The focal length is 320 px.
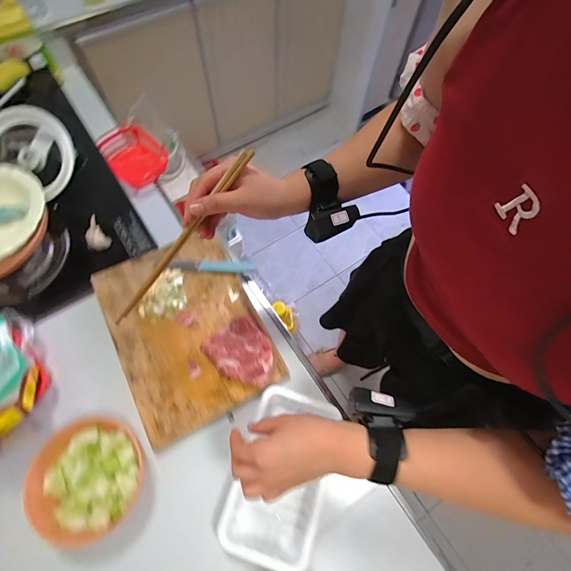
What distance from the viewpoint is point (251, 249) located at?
4.833ft

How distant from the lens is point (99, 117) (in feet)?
3.659

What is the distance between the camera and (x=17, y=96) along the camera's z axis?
2.676 ft

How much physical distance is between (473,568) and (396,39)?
7.001 feet

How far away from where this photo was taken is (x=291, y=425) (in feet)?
1.127

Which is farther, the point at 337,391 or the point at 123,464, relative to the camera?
the point at 337,391

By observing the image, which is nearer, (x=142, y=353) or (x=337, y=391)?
(x=142, y=353)

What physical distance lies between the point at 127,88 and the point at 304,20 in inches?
29.13

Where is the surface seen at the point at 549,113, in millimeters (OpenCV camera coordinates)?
(141, -92, 172)

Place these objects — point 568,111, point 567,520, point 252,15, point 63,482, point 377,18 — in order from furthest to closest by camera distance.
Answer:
point 377,18 → point 252,15 → point 63,482 → point 567,520 → point 568,111

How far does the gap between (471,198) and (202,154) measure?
159.1 cm

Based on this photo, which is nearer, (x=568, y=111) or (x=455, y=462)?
(x=568, y=111)

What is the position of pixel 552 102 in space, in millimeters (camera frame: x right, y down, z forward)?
(141, -97, 170)

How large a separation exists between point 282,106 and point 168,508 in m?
1.715

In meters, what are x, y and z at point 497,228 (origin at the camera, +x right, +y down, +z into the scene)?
(0.142, -0.038, 0.216)

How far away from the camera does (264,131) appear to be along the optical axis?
1774 mm

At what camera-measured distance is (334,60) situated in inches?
62.38

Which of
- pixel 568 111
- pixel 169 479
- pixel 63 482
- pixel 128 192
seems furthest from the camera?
pixel 128 192

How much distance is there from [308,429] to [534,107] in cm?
31.6

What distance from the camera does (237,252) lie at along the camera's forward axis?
146.6cm

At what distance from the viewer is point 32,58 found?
844mm

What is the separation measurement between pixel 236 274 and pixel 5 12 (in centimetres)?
90.8

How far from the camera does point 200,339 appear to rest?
0.556 meters
